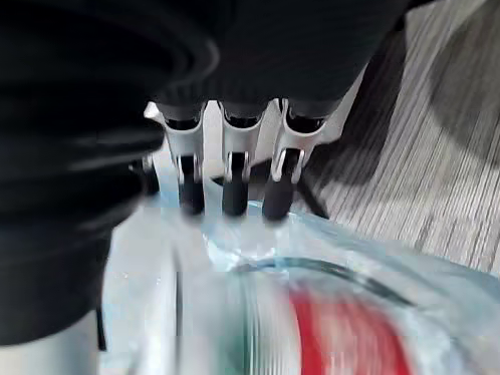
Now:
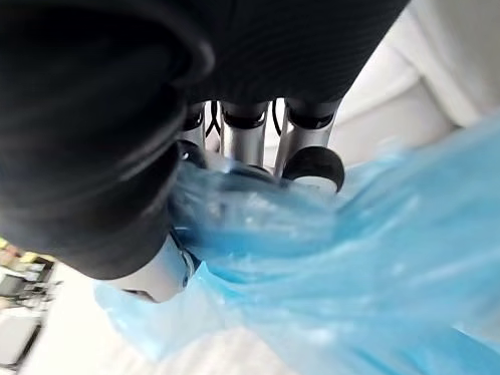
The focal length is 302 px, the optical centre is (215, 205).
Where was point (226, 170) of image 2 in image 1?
moved
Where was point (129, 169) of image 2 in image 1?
on the gripper
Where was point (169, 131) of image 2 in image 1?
on the gripper
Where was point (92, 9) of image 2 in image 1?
on the gripper
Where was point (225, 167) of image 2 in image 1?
moved
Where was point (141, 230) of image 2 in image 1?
on the gripper
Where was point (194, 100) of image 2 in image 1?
on the gripper
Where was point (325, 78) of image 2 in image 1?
on the gripper
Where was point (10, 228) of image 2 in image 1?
on the gripper
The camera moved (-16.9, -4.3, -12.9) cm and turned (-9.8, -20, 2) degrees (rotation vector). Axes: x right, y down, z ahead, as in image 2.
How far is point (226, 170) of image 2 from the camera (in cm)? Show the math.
Same point in image 1: it moved, so can't triangulate
Depth by eye ~ 11.3 cm
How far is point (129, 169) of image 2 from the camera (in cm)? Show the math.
Same point in image 1: it moves with the camera, so can't triangulate
Depth by eye ~ 6.0 cm
